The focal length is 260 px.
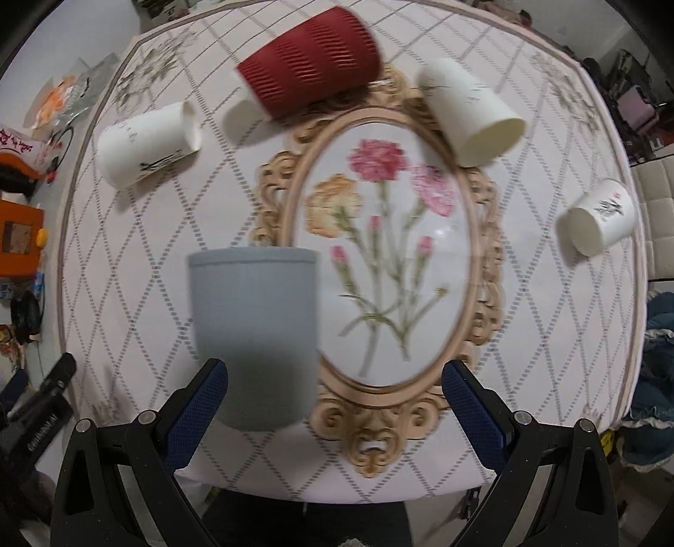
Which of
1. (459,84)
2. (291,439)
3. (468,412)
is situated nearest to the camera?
(468,412)

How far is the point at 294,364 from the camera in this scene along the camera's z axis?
5.27 inches

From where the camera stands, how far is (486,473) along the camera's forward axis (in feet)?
0.607

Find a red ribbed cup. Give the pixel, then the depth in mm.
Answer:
(309,84), 167 mm

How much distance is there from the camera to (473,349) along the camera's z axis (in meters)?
0.195

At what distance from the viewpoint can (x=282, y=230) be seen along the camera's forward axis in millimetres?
203

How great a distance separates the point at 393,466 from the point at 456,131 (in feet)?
0.950

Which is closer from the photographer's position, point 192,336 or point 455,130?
point 455,130

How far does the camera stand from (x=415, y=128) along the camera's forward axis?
0.679 feet

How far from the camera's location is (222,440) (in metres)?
0.193

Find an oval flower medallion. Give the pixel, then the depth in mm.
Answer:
[382, 252], 201 mm

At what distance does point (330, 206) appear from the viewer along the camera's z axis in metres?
0.204

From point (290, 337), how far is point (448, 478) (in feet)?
0.742

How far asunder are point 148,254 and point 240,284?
0.523ft

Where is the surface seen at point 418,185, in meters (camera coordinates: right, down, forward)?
(0.068, -0.074, 0.204)

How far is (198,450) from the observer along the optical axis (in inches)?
7.57

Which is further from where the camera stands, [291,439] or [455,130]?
[291,439]

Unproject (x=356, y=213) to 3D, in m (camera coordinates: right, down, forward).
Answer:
(0.016, -0.047, 0.203)

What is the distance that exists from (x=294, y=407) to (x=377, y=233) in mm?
138
